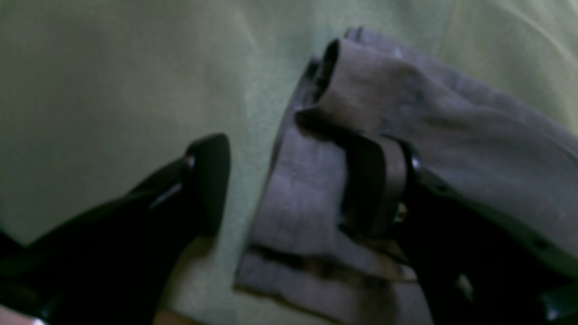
Point x=331, y=149 has a depth from the camera of 4.2 inches.
The straight-line distance between point x=270, y=284 and point x=76, y=165 is 4.2 inches.
From point x=331, y=149 to point x=263, y=40 it is 2.5 inches.
In this image, the depth of point x=277, y=219 is roughly 4.0 inches.
From where the picture was taken, point x=393, y=167 is about 3.1 inches away.
Point x=270, y=284 has a depth from the camera of 4.4 inches.
